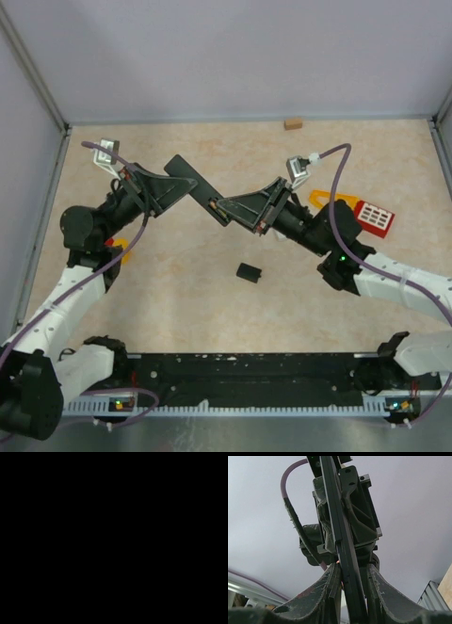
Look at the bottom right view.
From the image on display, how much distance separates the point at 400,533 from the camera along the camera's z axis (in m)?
0.69

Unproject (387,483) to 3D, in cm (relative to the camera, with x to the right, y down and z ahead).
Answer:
(15.0, -18.0, 65.0)

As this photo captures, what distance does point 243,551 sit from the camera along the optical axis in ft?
2.58

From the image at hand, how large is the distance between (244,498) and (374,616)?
737 millimetres

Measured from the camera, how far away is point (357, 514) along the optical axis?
220 millimetres

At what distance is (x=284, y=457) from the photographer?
0.67 m

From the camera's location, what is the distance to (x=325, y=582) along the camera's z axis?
4.17 inches

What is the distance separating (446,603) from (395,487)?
38.5 centimetres

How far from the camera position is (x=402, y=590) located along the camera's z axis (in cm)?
75.2

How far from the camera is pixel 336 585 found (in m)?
0.11

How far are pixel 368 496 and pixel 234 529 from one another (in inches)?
25.22

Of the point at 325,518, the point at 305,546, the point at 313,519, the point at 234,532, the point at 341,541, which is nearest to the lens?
the point at 341,541

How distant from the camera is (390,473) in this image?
64.0 cm

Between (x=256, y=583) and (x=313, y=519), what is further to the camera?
(x=256, y=583)

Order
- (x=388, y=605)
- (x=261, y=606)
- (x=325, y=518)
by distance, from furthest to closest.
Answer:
(x=261, y=606), (x=325, y=518), (x=388, y=605)

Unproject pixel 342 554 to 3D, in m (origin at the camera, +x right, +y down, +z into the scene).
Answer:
(0.002, 0.009, 0.137)

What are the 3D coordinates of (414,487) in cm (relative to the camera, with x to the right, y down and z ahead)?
(23.6, -16.6, 64.2)

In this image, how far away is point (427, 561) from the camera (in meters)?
0.71

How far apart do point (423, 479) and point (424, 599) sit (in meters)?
0.41

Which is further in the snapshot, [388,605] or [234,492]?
[234,492]

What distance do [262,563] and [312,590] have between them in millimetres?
745

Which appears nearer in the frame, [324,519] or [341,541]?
[341,541]
